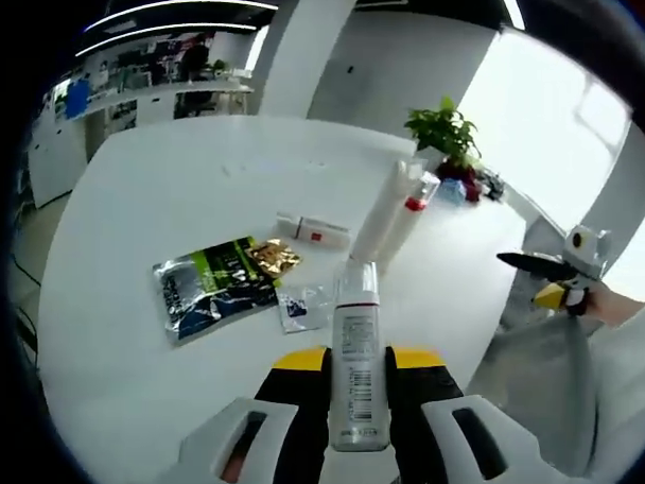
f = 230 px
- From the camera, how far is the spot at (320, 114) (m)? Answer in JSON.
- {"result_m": 3.088}
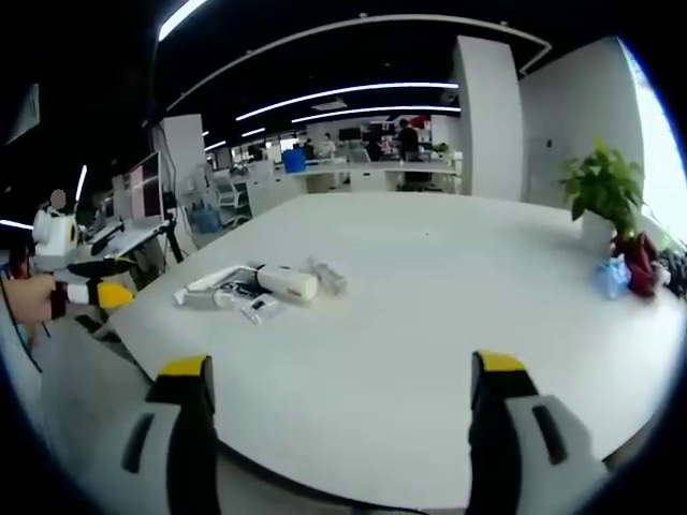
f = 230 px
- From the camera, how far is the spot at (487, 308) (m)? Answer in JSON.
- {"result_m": 0.301}
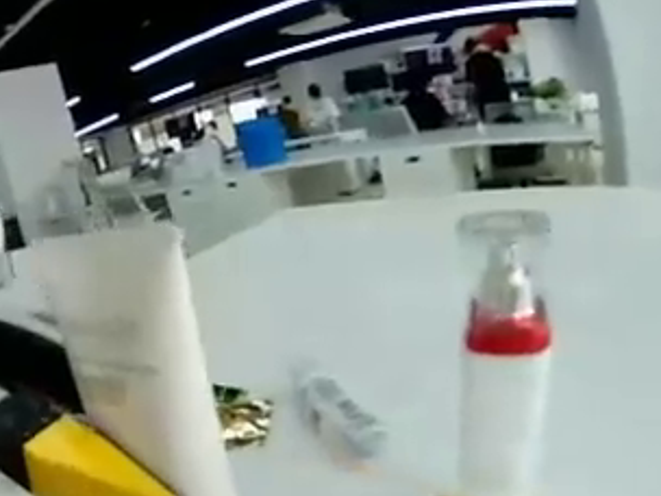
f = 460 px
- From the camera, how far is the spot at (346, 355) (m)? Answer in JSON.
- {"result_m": 0.428}
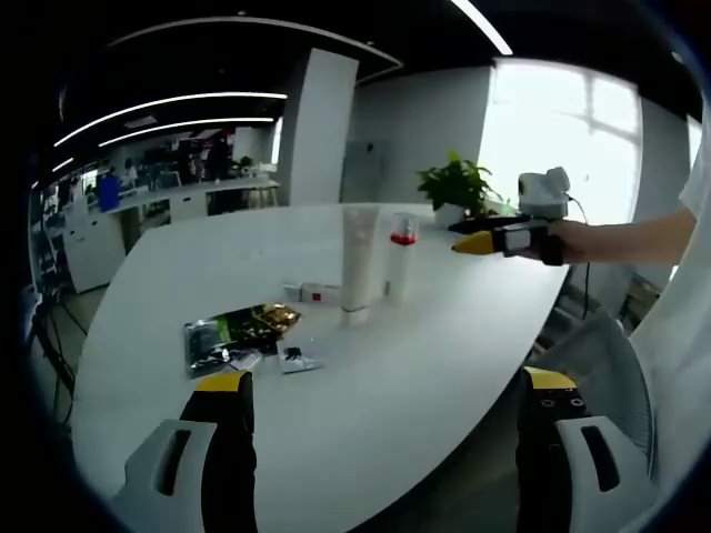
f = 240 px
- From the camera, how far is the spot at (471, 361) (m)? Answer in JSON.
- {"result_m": 0.321}
